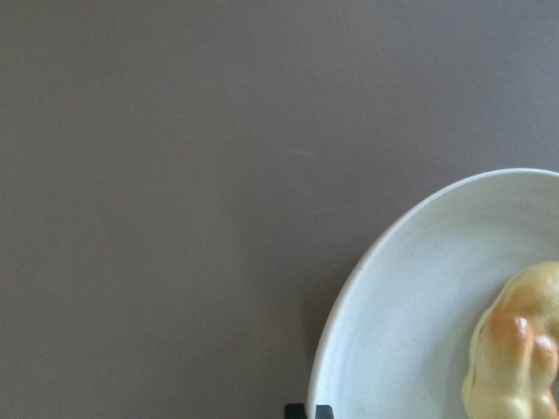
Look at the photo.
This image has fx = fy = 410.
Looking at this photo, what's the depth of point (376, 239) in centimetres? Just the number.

17.7

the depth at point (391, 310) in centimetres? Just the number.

17.0

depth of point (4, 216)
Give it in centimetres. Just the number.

15.9

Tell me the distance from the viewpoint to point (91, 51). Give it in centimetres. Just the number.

16.7

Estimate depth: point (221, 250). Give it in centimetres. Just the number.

16.9

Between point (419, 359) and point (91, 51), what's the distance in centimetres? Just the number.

18.9

